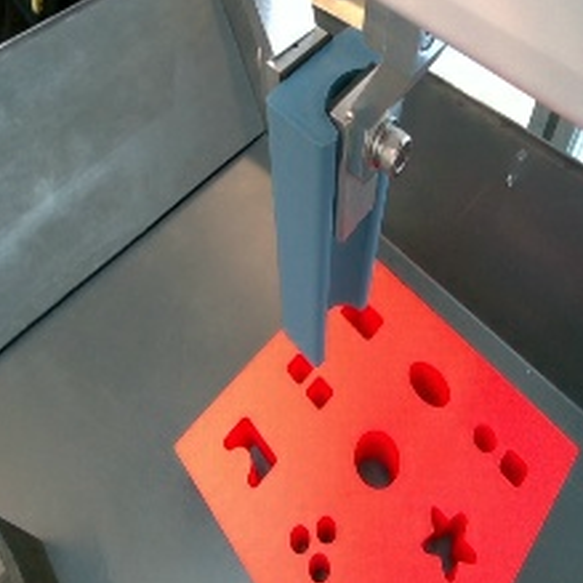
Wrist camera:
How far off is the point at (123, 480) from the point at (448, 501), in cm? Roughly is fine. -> around 28 centimeters
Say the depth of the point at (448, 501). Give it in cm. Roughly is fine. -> around 31 centimeters
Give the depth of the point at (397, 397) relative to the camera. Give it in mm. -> around 350 millimeters
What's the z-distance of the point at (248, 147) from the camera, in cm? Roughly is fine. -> around 58 centimeters
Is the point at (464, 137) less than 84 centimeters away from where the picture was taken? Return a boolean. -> true
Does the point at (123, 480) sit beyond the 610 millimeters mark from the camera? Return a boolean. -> false
